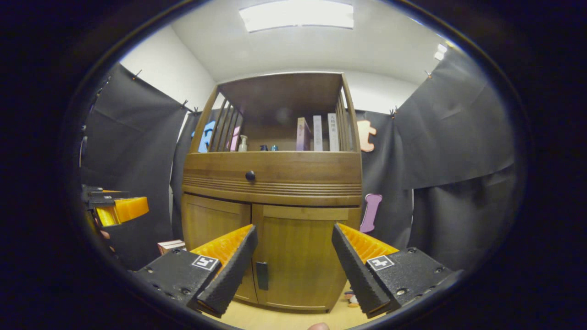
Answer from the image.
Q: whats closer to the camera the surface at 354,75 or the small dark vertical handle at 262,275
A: The small dark vertical handle at 262,275
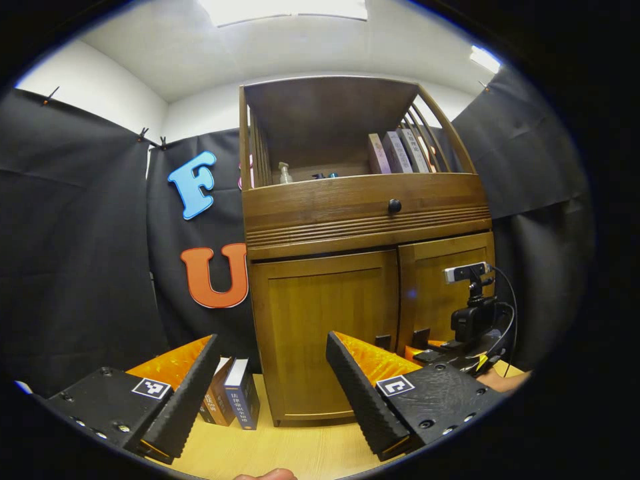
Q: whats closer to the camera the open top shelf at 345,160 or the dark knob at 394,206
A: The dark knob
